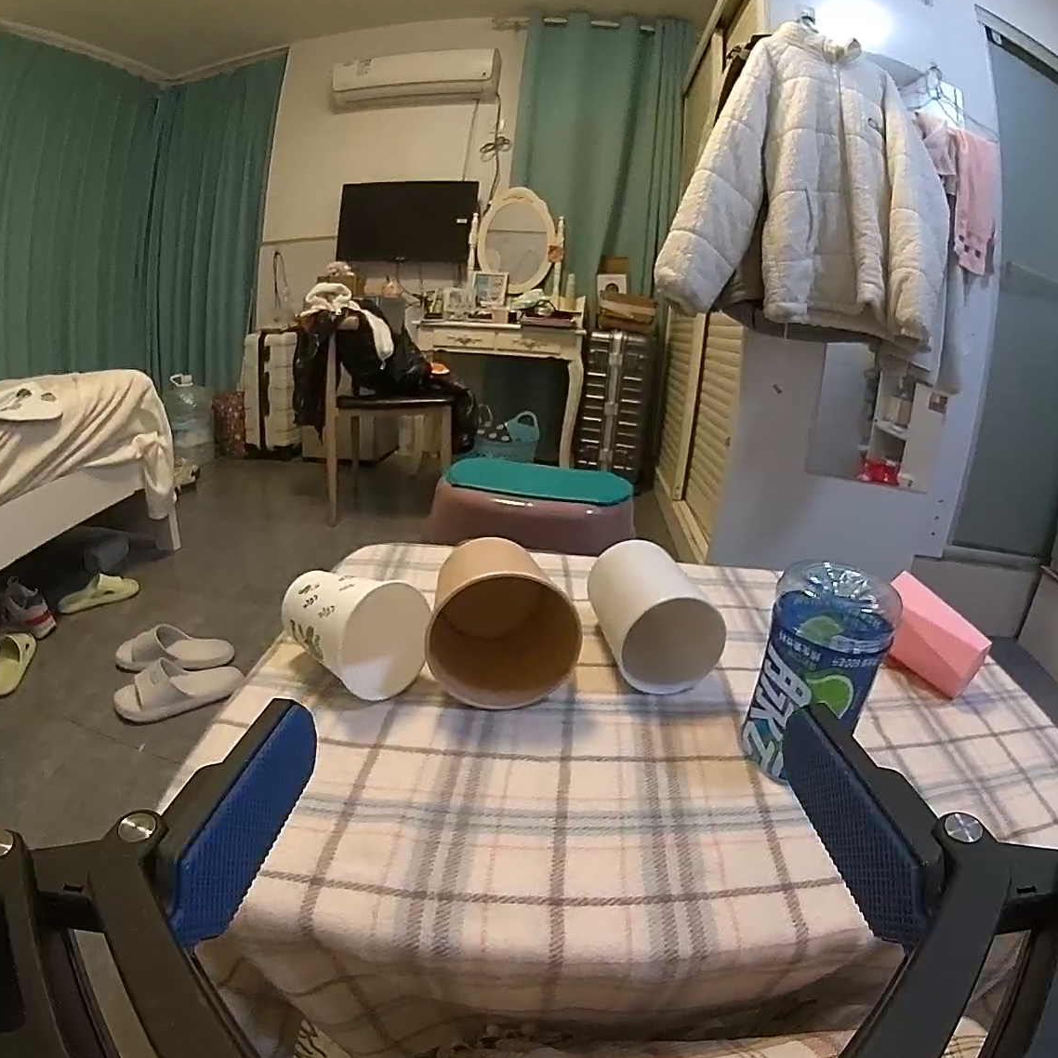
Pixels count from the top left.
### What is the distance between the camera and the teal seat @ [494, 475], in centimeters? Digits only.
96.2

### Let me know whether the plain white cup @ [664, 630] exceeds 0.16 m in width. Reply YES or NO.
NO

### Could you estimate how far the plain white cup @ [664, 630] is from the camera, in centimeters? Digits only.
34.5

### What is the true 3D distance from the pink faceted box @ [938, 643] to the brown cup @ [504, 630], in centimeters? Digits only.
32.4

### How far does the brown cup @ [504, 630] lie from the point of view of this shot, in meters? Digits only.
0.395

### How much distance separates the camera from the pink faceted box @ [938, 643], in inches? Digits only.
13.7

